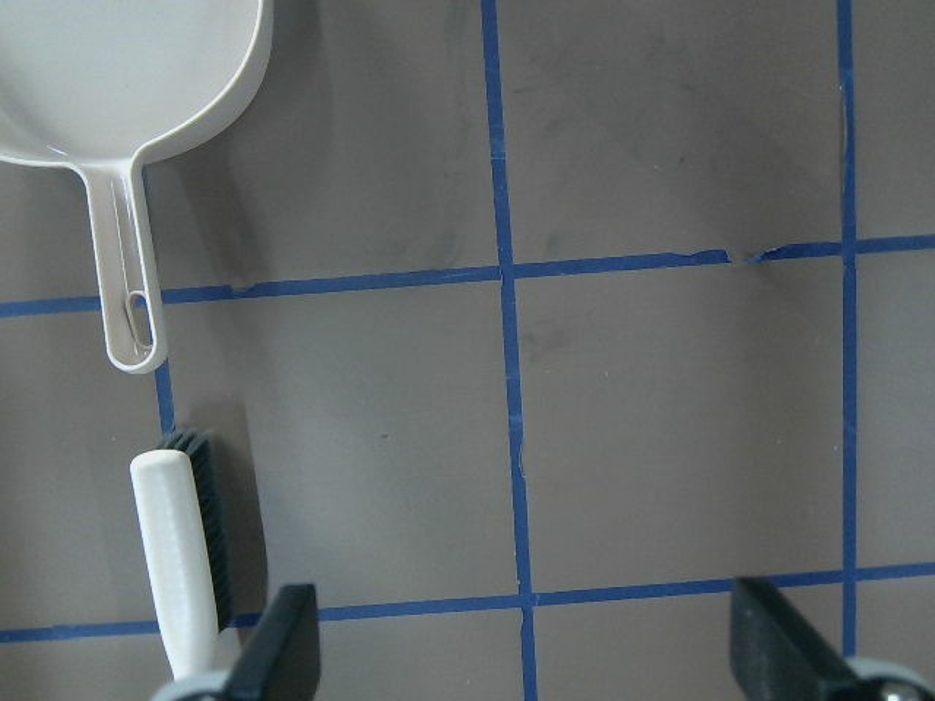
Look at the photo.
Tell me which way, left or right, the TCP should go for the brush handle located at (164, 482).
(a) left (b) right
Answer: a
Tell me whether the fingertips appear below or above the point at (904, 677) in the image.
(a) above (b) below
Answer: a
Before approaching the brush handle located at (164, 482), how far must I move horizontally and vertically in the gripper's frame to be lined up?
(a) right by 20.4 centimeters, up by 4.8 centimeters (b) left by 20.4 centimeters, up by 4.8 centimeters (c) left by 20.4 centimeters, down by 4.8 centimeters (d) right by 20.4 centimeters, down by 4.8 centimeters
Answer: c
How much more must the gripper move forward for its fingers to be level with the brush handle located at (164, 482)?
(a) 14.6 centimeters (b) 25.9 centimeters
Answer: b
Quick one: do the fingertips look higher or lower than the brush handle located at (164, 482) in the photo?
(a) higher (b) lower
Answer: b
